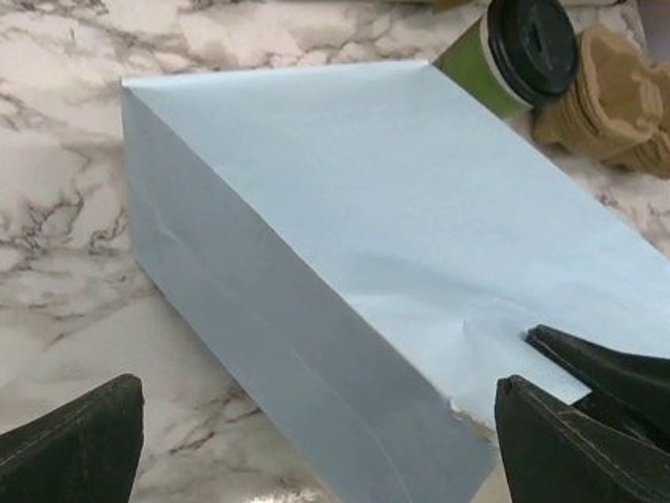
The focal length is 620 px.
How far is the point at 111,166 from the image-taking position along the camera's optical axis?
0.39 metres

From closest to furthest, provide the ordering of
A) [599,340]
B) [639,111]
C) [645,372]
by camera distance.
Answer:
[645,372] < [599,340] < [639,111]

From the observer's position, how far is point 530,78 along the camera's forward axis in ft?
1.47

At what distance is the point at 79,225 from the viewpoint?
37.1 centimetres

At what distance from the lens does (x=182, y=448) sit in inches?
14.54

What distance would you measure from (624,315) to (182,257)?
0.644 feet

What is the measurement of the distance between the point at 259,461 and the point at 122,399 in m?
0.28

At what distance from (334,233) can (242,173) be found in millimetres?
47

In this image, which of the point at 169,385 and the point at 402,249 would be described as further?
the point at 169,385

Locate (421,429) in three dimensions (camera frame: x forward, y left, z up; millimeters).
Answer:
(184, -26, -54)

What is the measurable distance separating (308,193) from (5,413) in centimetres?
21.3

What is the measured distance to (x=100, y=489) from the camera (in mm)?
118

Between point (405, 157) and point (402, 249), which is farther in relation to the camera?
point (405, 157)

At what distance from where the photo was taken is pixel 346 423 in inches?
8.65

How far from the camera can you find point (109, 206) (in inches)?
15.12

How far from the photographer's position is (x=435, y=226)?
25.4 cm

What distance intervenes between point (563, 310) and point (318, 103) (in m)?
0.16

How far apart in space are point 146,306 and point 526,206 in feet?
0.76

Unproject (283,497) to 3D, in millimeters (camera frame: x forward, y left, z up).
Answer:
(396, 34, -162)

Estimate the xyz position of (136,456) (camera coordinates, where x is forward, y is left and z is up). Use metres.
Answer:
(0.141, 0.046, -0.048)

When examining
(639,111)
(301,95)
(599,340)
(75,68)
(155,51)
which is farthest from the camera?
(639,111)

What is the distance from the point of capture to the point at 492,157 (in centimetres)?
32.7

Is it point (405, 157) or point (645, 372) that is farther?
point (405, 157)
